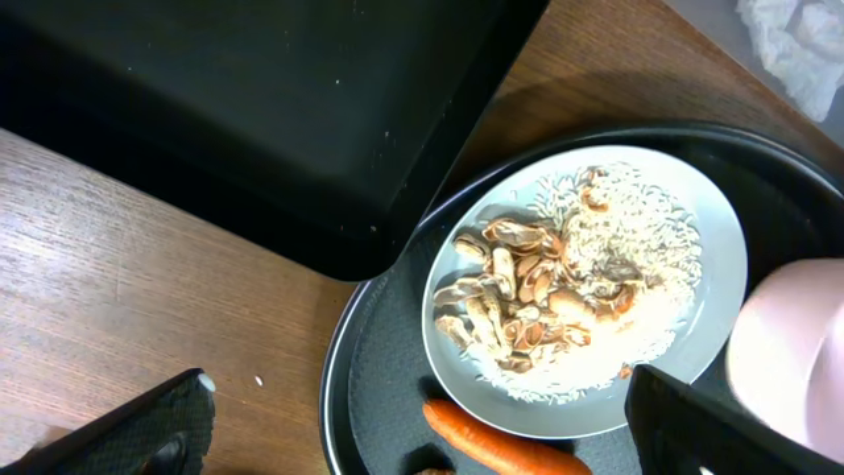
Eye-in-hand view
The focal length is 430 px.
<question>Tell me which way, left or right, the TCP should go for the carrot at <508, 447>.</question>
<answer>Right</answer>
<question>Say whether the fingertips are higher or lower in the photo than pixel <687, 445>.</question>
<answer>Higher</answer>
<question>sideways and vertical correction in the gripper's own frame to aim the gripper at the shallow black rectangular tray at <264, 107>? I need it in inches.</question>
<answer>3.1 in to the left / 1.5 in up</answer>
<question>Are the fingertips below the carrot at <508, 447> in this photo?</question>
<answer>No</answer>
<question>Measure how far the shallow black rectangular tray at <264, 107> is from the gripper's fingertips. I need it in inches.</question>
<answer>6.7 in</answer>
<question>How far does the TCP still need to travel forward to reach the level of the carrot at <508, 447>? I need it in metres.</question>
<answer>0.114 m</answer>
